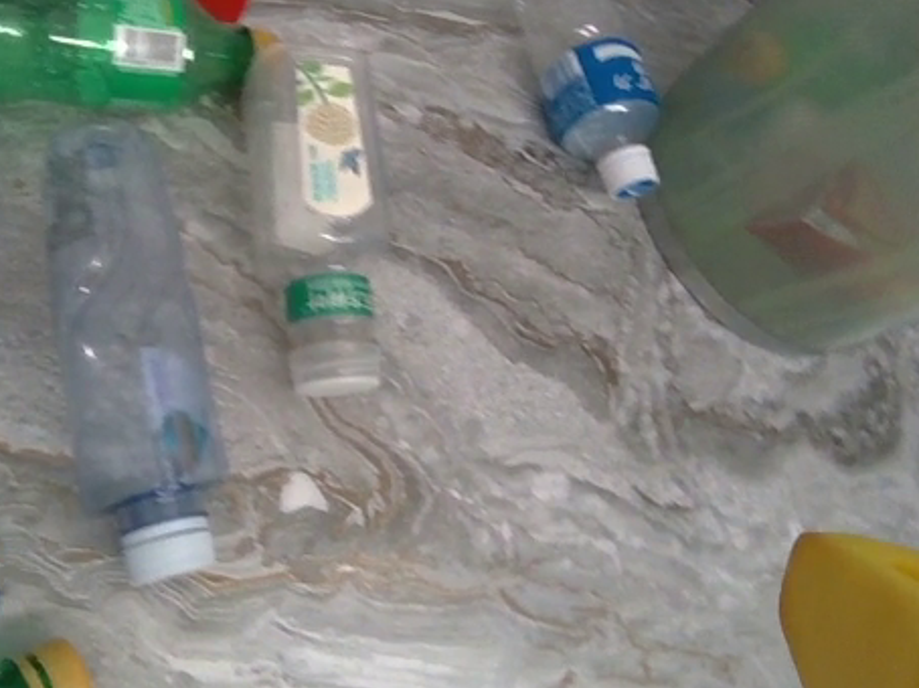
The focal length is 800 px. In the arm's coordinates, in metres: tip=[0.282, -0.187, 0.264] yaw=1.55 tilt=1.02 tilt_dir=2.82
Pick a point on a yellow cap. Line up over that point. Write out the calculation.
Yellow cap: pixel (61, 682)
Spot straight below the gripper: (96, 673)
Error right in the image: about -0.014 m
Error up in the image: about -0.004 m
Image right, in the arm's axes = (cos(yaw), sin(yaw)) = (cos(1.55), sin(1.55)) = (0.021, 1.000)
Image up, in the arm's axes = (-sin(yaw), cos(yaw)) = (-1.000, 0.021)
Move = error right * image right + error up * image up = -0.014 * (0.021, 1.000) + (-0.004) * (-1.000, 0.021) = (0.004, -0.014) m
Goal = tip + move = (0.282, -0.187) + (0.004, -0.014) = (0.286, -0.201) m
Distance to move = sqrt(0.004^2 + (-0.014)^2) = 0.015 m
Lined up to begin with (within 0.02 m)? 0.015 < 0.02, so yes
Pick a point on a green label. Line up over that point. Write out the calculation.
Green label: pixel (326, 294)
Spot straight below the gripper: (96, 673)
Error right in the image: about 0.068 m
Error up in the image: about 0.150 m
Image right, in the arm's axes = (cos(yaw), sin(yaw)) = (cos(1.55), sin(1.55)) = (0.021, 1.000)
Image up, in the arm's axes = (-sin(yaw), cos(yaw)) = (-1.000, 0.021)
Move = error right * image right + error up * image up = 0.068 * (0.021, 1.000) + 0.150 * (-1.000, 0.021) = (-0.149, 0.071) m
Goal = tip + move = (0.282, -0.187) + (-0.149, 0.071) = (0.133, -0.116) m
Distance to move = sqrt((-0.149)^2 + 0.071^2) = 0.165 m
Lined up to begin with (within 0.02 m)? 0.165 >= 0.02, so no
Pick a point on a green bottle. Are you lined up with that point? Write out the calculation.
Green bottle: pixel (88, 39)
Spot straight below the gripper: (96, 673)
Error right in the image: about -0.050 m
Error up in the image: about 0.240 m
Image right, in the arm's axes = (cos(yaw), sin(yaw)) = (cos(1.55), sin(1.55)) = (0.021, 1.000)
Image up, in the arm's axes = (-sin(yaw), cos(yaw)) = (-1.000, 0.021)
Move = error right * image right + error up * image up = -0.050 * (0.021, 1.000) + 0.240 * (-1.000, 0.021) = (-0.241, -0.045) m
Goal = tip + move = (0.282, -0.187) + (-0.241, -0.045) = (0.041, -0.232) m
Distance to move = sqrt((-0.241)^2 + (-0.045)^2) = 0.245 m
Lined up (within 0.02 m)? 0.245 >= 0.02, so no
